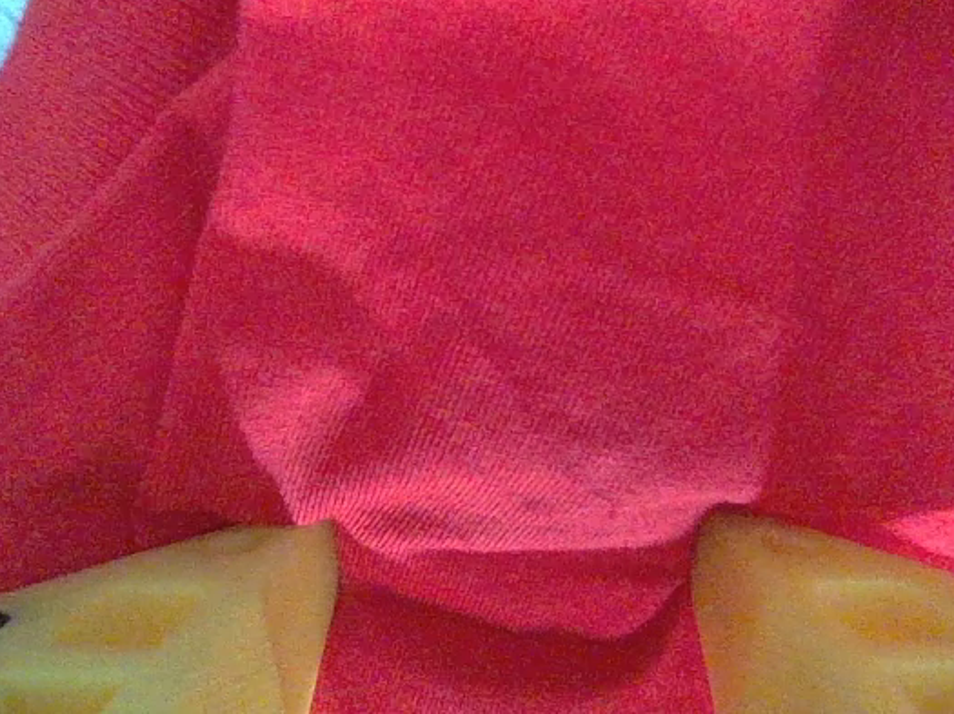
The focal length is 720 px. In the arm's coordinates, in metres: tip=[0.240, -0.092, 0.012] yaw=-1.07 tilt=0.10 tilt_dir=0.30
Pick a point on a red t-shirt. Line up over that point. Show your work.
Red t-shirt: pixel (509, 242)
Spot straight below the gripper: (509, 547)
Gap right in the picture ≈ 0.000 m
Gap up in the picture ≈ 0.043 m
Picture right, in the arm's axes = (cos(yaw), sin(yaw)) = (cos(-1.07), sin(-1.07)) = (0.480, -0.877)
Picture up, in the arm's axes = (-sin(yaw), cos(yaw)) = (0.877, 0.480)
Move = gap right × picture right + gap up × picture up = 0.000 × (0.480, -0.877) + 0.043 × (0.877, 0.480) = (0.038, 0.021) m
Goal = tip + move = (0.240, -0.092) + (0.038, 0.021) = (0.278, -0.071) m
Distance to move = √(0.038² + 0.021²) = 0.043 m
Lined up already (within 0.02 m)? 0.043 ≥ 0.02, so no
